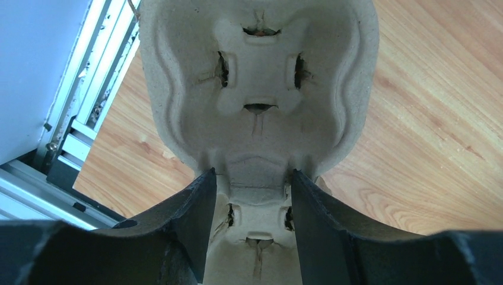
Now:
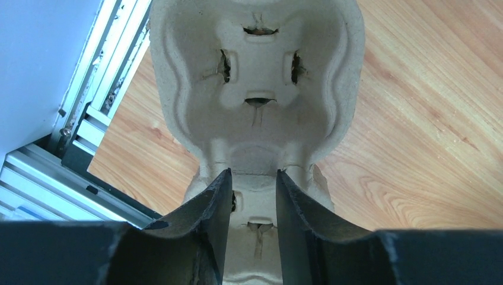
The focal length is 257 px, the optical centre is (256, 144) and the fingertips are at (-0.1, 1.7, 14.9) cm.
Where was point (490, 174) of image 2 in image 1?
[497, 183]
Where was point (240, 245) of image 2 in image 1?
[238, 263]
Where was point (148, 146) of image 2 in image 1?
[136, 161]
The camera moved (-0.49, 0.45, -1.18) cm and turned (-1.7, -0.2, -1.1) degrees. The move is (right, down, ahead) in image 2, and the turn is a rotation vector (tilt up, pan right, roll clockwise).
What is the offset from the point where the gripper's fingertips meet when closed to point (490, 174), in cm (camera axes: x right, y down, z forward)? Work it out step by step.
In image 1: (497, 183)
Lens distortion: small
Without the rotation = (497, 183) rotated by (1.7, 0.2, 1.1) degrees = (497, 180)
Shift in x = 497 - 490 = 7 px, too small to triangulate
Depth ≈ 23.3 cm
Right of the camera ≈ 21.6 cm
Down from the camera ≈ 2.7 cm
From the fingertips = (right, down, depth) - fingertips = (21.6, 2.7, 23.3) - (-0.1, 1.7, 14.9) = (21.7, 1.0, 8.4) cm
Between the fingers? no
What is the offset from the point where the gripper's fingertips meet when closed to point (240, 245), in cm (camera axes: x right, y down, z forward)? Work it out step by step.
In image 1: (238, 263)
Lens distortion: too large to triangulate
Depth ≈ 19.1 cm
Right of the camera = (x - centre x) × depth / focal length = (240 - 256) × 19.1 / 257 = -1.2 cm
Down from the camera = (y - centre y) × depth / focal length = (245 - 144) × 19.1 / 257 = 7.5 cm
From the fingertips = (right, down, depth) - fingertips = (-1.2, 7.5, 19.1) - (-0.1, 1.7, 14.9) = (-1.1, 5.8, 4.2) cm
Between the fingers? no
